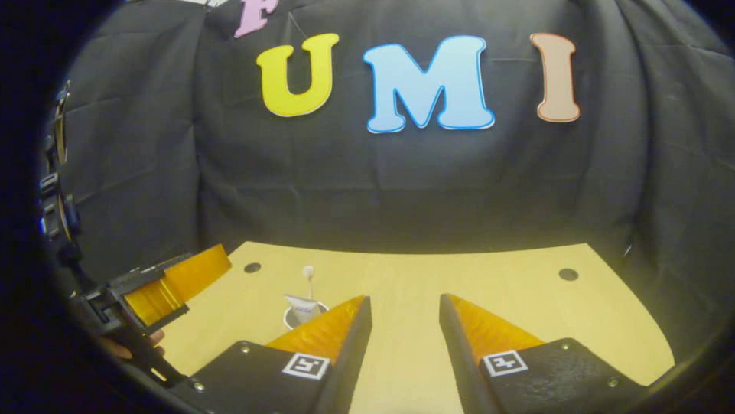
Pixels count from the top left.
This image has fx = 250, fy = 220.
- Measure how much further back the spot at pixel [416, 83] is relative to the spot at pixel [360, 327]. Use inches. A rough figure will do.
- 19 inches.
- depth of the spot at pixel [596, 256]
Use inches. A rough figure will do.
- 17 inches.
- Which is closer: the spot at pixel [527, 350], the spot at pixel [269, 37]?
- The spot at pixel [527, 350].
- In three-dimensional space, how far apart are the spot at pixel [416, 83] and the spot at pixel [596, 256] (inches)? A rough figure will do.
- 30 inches.
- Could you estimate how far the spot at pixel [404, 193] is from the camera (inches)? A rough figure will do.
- 28 inches.
